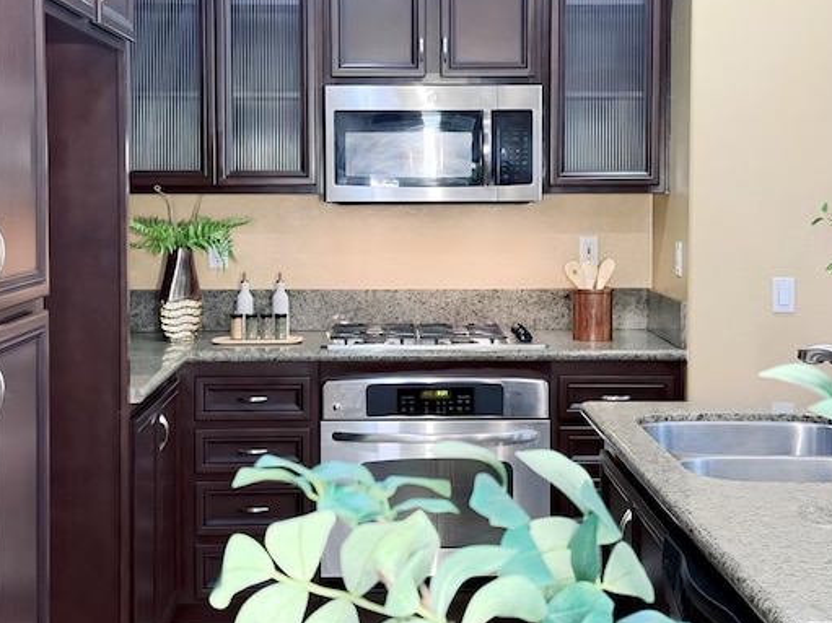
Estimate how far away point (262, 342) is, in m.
3.509
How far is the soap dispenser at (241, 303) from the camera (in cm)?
364.9
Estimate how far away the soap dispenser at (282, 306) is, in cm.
370.3
